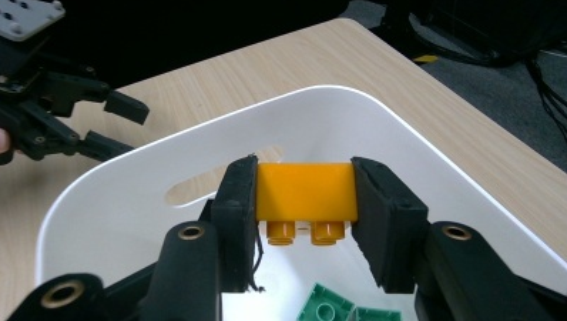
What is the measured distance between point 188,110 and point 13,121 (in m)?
0.190

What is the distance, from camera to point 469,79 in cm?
139.0

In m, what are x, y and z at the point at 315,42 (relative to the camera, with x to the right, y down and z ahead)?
(0.049, -0.182, 0.476)

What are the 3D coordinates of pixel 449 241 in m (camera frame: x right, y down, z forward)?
(0.035, 0.017, 0.066)

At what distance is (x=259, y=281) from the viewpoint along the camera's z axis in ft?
0.838

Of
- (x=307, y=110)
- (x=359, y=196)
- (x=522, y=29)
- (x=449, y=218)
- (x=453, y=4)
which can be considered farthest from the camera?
(x=453, y=4)

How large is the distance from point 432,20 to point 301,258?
1.584 meters

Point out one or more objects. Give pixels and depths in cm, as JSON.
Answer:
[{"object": "orange brick", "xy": [304, 190], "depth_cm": 9.7}]

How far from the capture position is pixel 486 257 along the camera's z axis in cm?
6.1

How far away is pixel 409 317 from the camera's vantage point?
0.742ft

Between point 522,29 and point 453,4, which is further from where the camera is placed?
point 453,4

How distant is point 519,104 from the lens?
1.287m

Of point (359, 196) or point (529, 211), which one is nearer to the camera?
point (359, 196)

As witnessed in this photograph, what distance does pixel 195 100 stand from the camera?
399mm

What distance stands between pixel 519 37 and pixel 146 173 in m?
1.591

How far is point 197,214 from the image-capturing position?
0.214 meters

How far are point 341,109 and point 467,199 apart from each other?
0.085 m

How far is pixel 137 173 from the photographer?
163 millimetres
